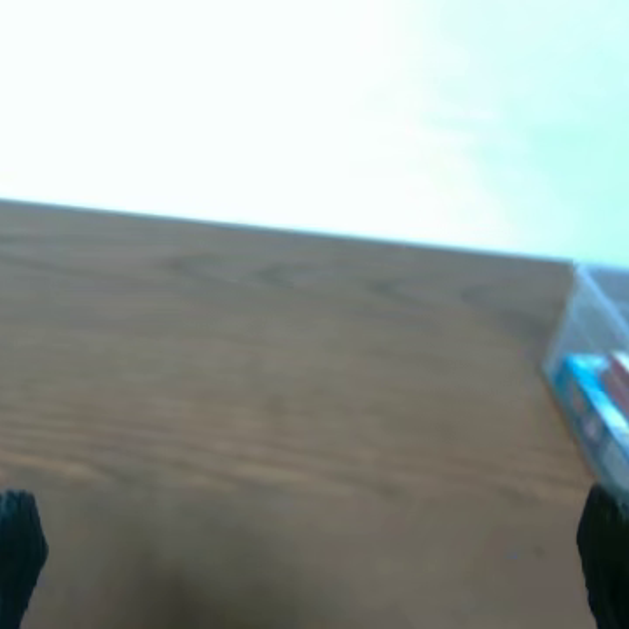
In which direction and by how much should the end effector translate sideways to align with the container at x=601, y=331? (in inches) Number only. Use signs: + is right. Answer: 8.6
Would moving the gripper 23 inches in its pointing direction leave it still before the container? (Y/N) Answer: N
